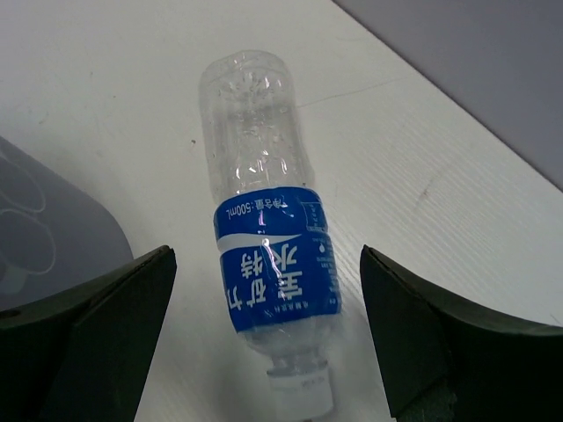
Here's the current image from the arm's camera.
Quick one: lateral offset from the jaws to the bottle at (278, 267) (cm)?
0.5 centimeters right
What's the camera depth reading for the bottle at (278, 267)?
A. 7.8 centimeters
B. 16.6 centimeters
B. 16.6 centimeters
